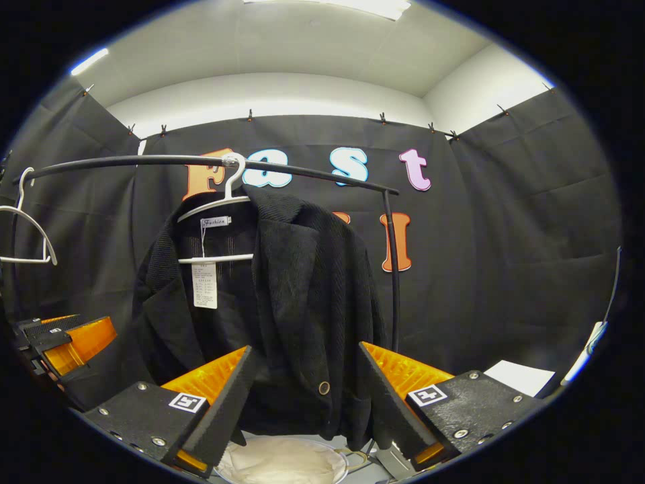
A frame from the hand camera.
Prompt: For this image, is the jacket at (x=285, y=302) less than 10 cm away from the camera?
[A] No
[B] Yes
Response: [A]

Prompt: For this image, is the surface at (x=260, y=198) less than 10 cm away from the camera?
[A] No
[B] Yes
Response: [A]

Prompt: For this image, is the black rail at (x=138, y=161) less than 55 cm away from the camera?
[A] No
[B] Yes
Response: [B]

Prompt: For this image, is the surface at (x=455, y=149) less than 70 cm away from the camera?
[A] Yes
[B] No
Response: [B]

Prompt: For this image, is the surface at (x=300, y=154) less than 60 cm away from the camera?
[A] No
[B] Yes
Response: [A]

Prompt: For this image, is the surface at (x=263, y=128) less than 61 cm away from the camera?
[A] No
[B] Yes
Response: [A]

